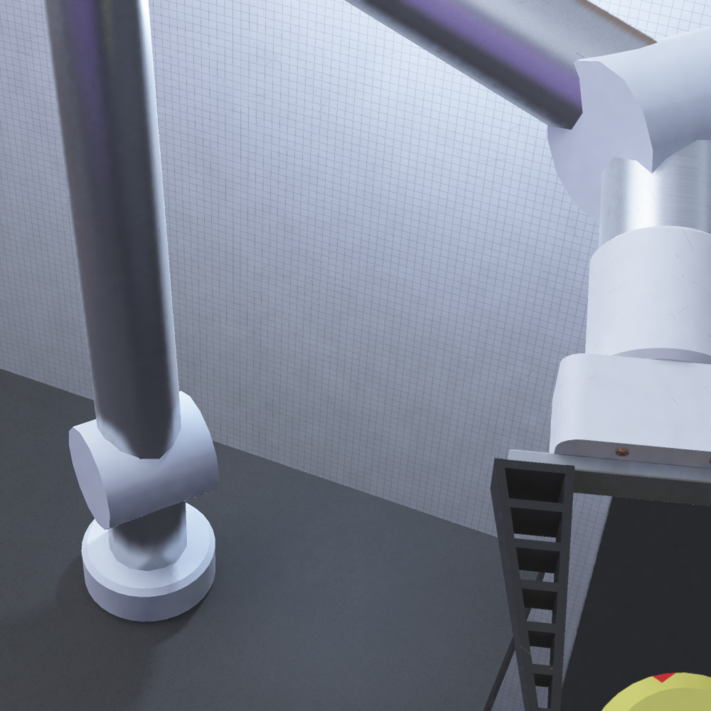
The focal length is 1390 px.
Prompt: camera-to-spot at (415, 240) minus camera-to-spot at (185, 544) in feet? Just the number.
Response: 1.2

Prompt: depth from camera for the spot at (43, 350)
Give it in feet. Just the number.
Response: 5.4

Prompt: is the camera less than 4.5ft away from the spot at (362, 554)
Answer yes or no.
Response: yes

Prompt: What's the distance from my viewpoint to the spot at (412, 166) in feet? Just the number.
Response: 4.2

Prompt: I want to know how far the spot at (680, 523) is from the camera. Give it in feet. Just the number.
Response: 6.9

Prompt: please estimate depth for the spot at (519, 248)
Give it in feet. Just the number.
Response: 4.3

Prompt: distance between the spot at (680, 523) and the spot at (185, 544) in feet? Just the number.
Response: 4.2

